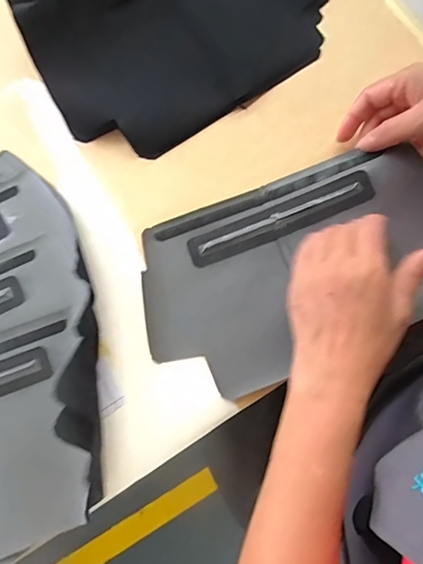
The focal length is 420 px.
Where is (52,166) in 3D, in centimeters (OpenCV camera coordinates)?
(-15.4, -11.2, 42.0)

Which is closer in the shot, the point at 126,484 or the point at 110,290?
the point at 126,484

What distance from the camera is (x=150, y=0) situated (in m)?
0.40

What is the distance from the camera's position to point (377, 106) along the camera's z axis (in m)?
0.37

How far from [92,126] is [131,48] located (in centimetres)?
8.2

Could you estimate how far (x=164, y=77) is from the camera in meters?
0.41

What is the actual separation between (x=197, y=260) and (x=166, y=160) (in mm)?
107

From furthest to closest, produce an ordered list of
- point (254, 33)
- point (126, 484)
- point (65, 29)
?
1. point (254, 33)
2. point (65, 29)
3. point (126, 484)

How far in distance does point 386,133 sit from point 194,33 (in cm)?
20.5

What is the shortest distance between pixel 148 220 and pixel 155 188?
3.3cm

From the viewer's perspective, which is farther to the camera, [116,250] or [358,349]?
[116,250]

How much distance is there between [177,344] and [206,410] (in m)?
0.06

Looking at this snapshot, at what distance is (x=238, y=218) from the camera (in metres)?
0.39

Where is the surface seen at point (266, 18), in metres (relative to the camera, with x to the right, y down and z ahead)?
(0.057, -0.272, 0.425)

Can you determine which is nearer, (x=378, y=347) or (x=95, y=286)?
(x=378, y=347)

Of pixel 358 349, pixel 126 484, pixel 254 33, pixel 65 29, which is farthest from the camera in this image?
pixel 254 33

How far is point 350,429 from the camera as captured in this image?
0.910ft

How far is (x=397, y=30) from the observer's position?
0.41 meters

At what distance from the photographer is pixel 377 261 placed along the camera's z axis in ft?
0.96

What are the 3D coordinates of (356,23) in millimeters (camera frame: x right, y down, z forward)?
(148, -262, 410)

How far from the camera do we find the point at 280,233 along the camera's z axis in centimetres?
38.2

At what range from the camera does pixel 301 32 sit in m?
0.43

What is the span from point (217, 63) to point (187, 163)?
102 mm
